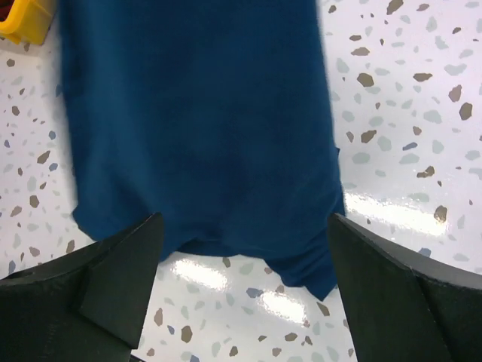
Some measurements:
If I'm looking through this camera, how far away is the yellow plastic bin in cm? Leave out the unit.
44.9

